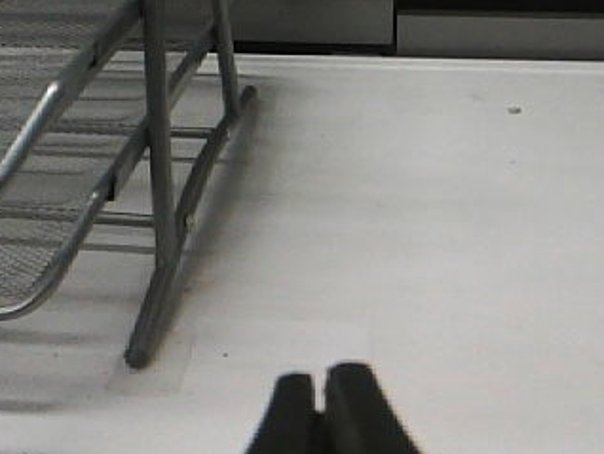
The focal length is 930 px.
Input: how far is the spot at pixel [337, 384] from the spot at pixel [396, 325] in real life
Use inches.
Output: 12.3 in
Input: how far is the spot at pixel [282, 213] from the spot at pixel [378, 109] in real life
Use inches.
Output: 5.7 in
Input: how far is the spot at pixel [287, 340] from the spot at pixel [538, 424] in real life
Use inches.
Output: 4.4 in
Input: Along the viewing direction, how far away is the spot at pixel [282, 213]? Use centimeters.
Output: 50.1 cm
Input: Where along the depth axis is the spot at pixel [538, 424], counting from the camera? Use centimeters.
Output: 36.4 cm
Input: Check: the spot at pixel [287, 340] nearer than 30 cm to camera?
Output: no
